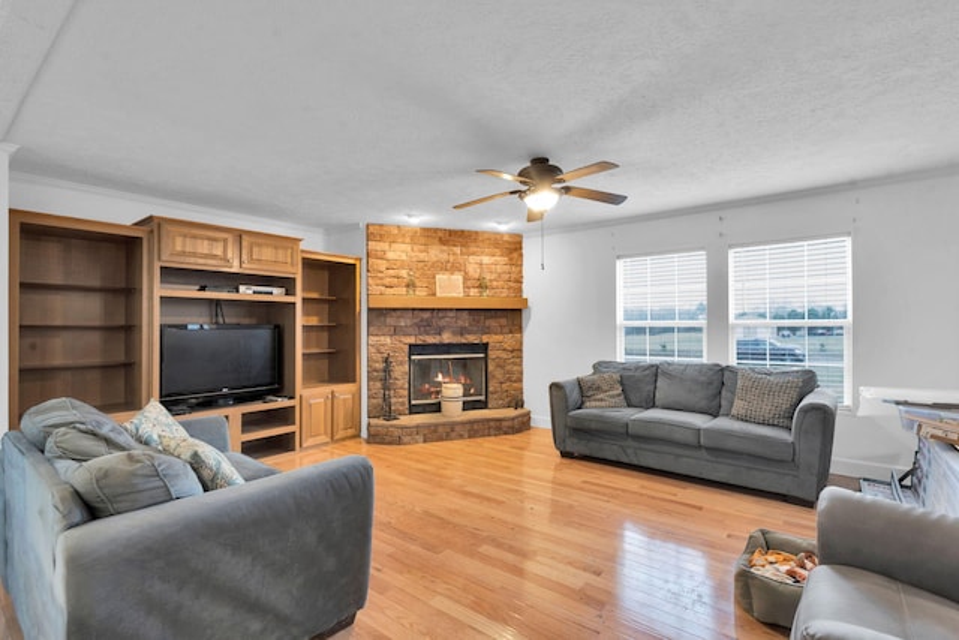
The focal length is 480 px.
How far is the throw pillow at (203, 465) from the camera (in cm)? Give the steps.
Opposite edges: (161, 436), (243, 482)
Physical size ≈ 37.5 cm
Size in the image = √((243 − 161)² + (482 − 436)²) = 94 px
Distance = focal length × physical size ÷ size in the image = 480 × 37.5 ÷ 94 = 191.5 cm
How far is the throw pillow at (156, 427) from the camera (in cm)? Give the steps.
Opposite edges: (151, 399), (187, 438)
Physical size ≈ 26.2 cm
Size in the image = √((187 − 151)² + (438 − 399)²) = 53 px
Distance = focal length × physical size ÷ size in the image = 480 × 26.2 ÷ 53 = 237.3 cm
